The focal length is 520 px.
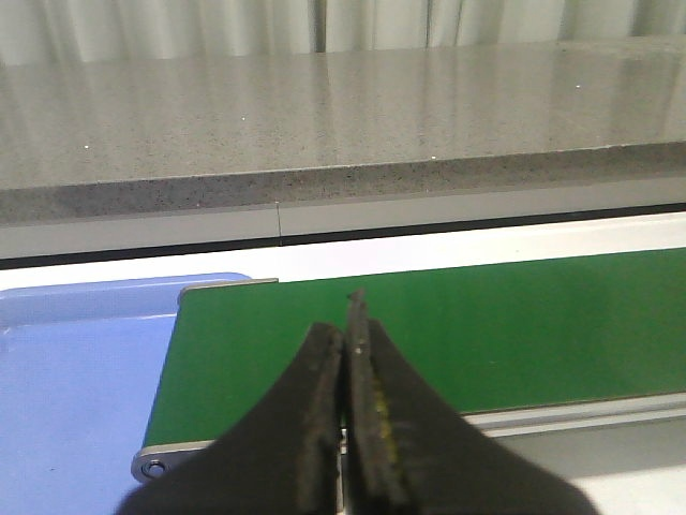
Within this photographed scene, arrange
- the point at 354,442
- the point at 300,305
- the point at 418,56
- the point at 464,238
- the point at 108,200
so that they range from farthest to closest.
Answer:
the point at 418,56 > the point at 464,238 > the point at 108,200 > the point at 300,305 > the point at 354,442

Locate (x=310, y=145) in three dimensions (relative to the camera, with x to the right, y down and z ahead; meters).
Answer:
(-0.040, -0.105, 0.628)

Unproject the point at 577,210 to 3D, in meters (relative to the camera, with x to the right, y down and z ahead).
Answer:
(0.280, -0.027, 0.635)

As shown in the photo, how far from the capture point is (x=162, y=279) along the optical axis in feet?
1.63

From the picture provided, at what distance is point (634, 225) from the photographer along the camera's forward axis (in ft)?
2.04

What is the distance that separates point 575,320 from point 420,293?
111mm

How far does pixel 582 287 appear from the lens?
1.349 ft

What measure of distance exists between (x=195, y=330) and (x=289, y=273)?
0.19 meters

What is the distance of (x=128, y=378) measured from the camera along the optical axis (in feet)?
1.43

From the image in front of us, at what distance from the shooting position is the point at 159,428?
1.013ft

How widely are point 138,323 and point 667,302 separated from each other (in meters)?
0.44

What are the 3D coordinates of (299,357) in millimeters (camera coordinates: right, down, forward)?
(-8, 22, 93)

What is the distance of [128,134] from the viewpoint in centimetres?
67.9

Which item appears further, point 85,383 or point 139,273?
point 139,273

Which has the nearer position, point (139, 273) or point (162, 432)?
point (162, 432)

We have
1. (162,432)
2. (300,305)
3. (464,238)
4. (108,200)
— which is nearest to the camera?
(162,432)

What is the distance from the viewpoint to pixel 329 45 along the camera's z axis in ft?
3.50

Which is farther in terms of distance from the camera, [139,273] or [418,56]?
[418,56]

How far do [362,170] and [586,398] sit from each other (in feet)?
1.10

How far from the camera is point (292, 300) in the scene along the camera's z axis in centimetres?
41.1

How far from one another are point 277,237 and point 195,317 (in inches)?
9.16

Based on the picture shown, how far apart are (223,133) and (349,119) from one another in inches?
6.60

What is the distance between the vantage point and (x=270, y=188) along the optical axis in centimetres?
57.8
